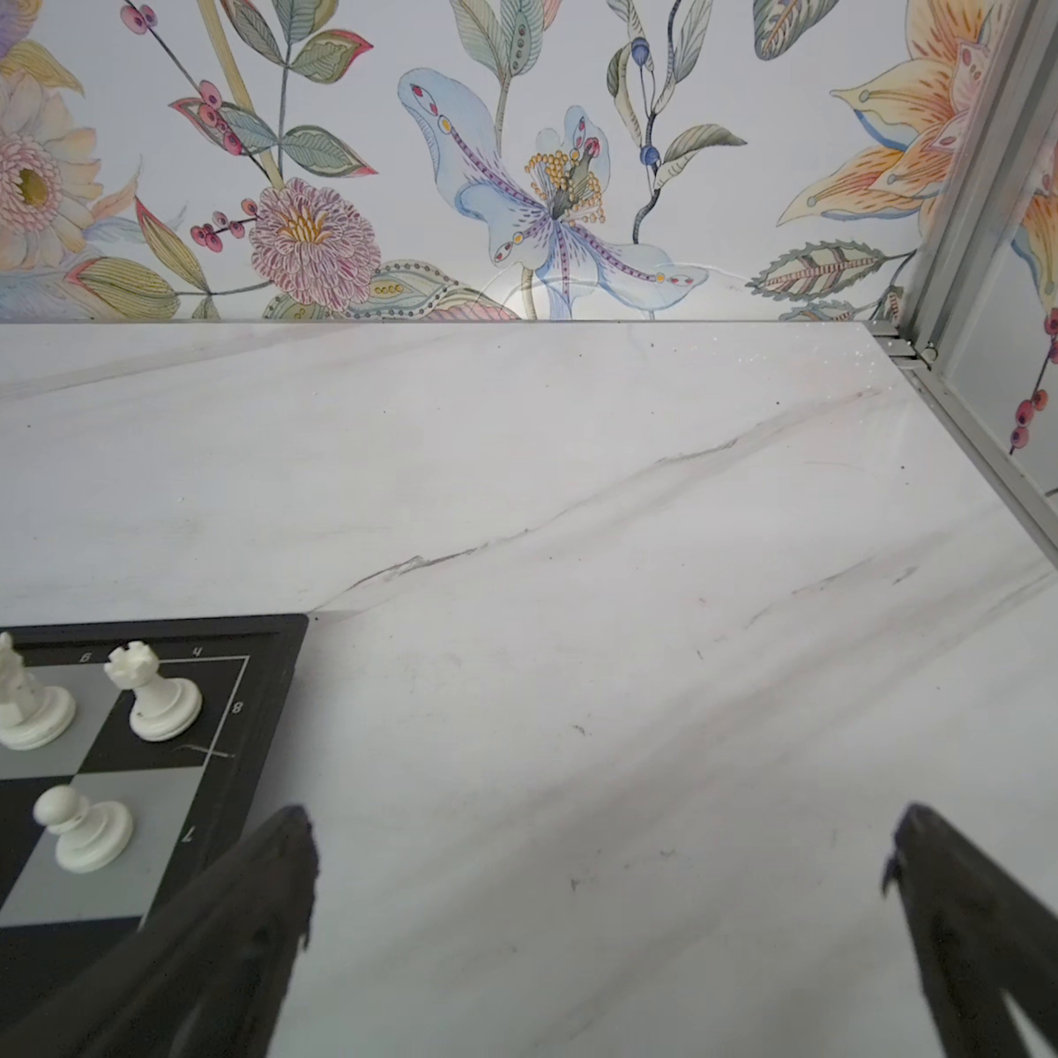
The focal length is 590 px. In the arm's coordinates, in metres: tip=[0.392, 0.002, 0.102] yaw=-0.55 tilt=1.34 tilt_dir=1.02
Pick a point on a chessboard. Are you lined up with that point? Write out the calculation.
Chessboard: pixel (48, 916)
Spot straight below the gripper: (584, 998)
Error right in the image ≈ -0.133 m
Error up in the image ≈ 0.011 m
Image right, in the arm's axes = (cos(yaw), sin(yaw)) = (cos(-0.55), sin(-0.55)) = (0.853, -0.523)
Image up, in the arm's axes = (-sin(yaw), cos(yaw)) = (0.523, 0.853)
Move = error right × image right + error up × image up = -0.133 × (0.853, -0.523) + 0.011 × (0.523, 0.853) = (-0.108, 0.079) m
Target = tip + move = (0.392, 0.002) + (-0.108, 0.079) = (0.284, 0.081) m
Length of the move = √((-0.108)² + 0.079²) = 0.134 m
Lined up (within 0.02 m)? 0.134 ≥ 0.02, so no
